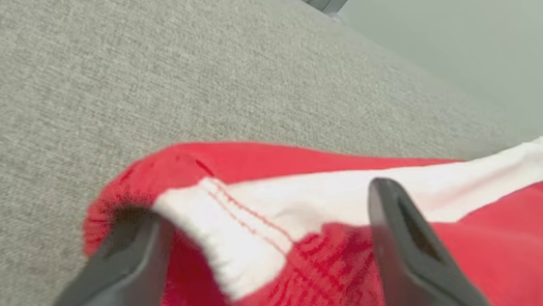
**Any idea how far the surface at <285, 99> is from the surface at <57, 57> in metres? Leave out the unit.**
0.096

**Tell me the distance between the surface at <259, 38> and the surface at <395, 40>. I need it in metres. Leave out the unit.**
0.468

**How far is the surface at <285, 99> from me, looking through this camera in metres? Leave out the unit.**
0.221

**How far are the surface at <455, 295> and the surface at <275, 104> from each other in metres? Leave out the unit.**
0.147

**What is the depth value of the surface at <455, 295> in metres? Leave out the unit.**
0.076

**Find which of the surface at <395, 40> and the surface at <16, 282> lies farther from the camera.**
surface at <395, 40>

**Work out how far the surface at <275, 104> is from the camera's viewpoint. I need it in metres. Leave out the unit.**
0.214

